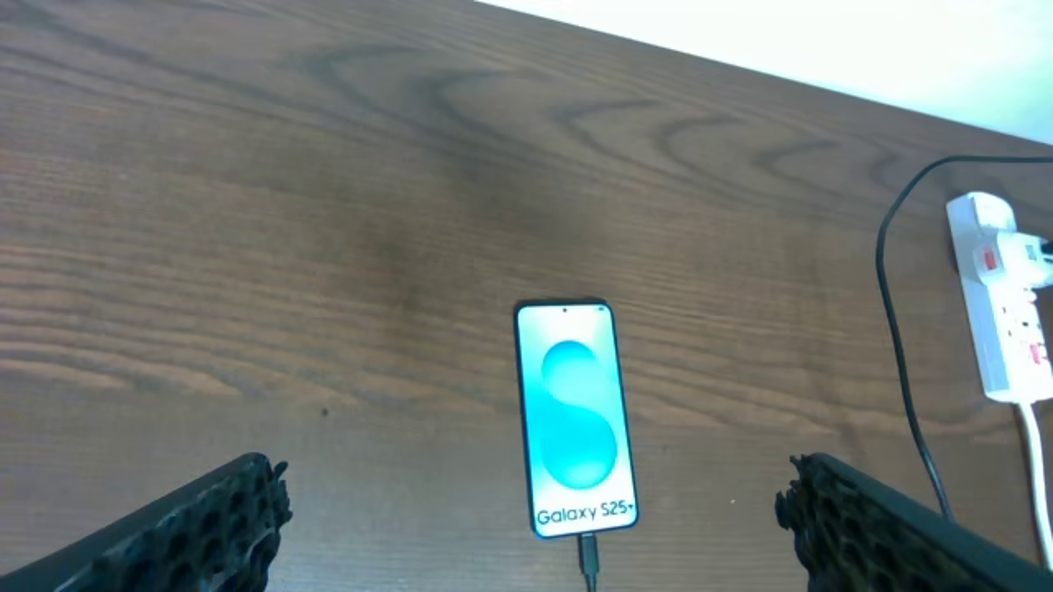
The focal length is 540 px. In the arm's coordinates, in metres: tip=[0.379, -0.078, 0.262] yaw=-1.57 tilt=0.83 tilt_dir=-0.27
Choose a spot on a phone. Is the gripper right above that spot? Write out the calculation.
Phone: pixel (571, 393)
Where the gripper would land: (409, 479)
Gap right in the picture: about 0.106 m
Gap up in the picture: about 0.058 m
Picture right, in the arm's axes = (cos(yaw), sin(yaw)) = (cos(-1.57), sin(-1.57)) = (0.001, -1.000)
Picture up, in the arm's axes = (-sin(yaw), cos(yaw)) = (1.000, 0.001)
Move = gap right * picture right + gap up * picture up = 0.106 * (0.001, -1.000) + 0.058 * (1.000, 0.001) = (0.058, -0.106) m
Goal = tip + move = (0.379, -0.078) + (0.058, -0.106) = (0.437, -0.184) m
Distance to move = sqrt(0.058^2 + (-0.106)^2) = 0.121 m
Lined up (within 0.02 m)? 0.121 >= 0.02, so no
